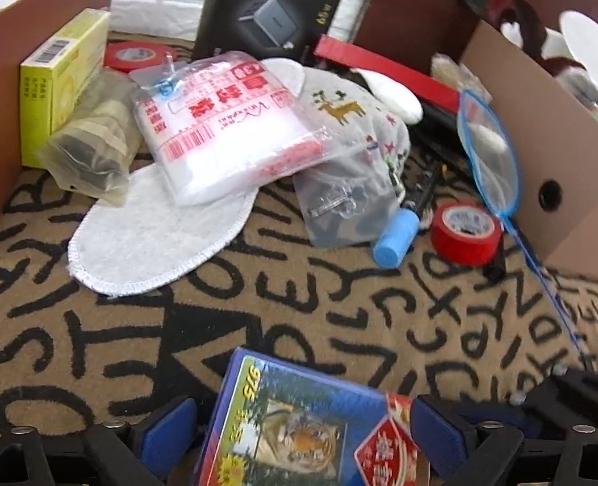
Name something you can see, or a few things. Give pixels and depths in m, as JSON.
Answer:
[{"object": "tiger", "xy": [289, 440], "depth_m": 0.132}]

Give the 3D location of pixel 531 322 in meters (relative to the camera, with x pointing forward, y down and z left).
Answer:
(0.250, 0.049, -0.156)

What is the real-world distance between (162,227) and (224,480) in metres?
0.131

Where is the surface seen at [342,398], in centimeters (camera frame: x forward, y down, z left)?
(14.7, 5.7, -1.6)

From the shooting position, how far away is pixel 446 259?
0.267 metres

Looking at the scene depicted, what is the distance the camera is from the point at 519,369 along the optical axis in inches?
8.58

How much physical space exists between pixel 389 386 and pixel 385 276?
7.0cm

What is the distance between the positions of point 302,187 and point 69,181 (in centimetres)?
13.2

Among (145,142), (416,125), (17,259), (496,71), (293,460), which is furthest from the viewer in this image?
(496,71)

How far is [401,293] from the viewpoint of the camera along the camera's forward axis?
0.762 feet

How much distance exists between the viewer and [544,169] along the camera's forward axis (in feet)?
0.998

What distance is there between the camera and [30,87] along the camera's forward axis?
0.180 metres

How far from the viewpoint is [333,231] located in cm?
24.1

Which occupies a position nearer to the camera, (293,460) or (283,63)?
(293,460)

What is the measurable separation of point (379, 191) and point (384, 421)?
149 mm

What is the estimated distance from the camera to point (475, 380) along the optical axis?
204mm

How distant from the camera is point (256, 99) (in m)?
0.240

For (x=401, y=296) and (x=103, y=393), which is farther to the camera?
(x=401, y=296)
